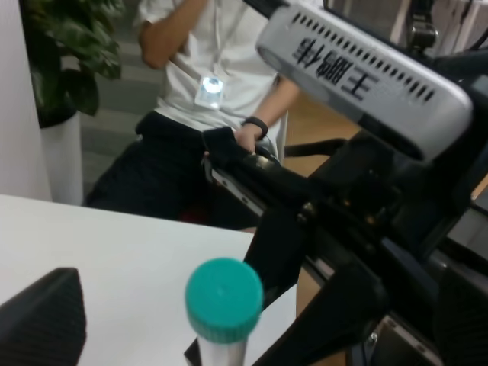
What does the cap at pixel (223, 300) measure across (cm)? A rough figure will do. 2 centimetres.
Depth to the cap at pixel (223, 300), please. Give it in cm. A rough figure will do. 12 centimetres.
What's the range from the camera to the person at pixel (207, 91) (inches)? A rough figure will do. 39 inches.
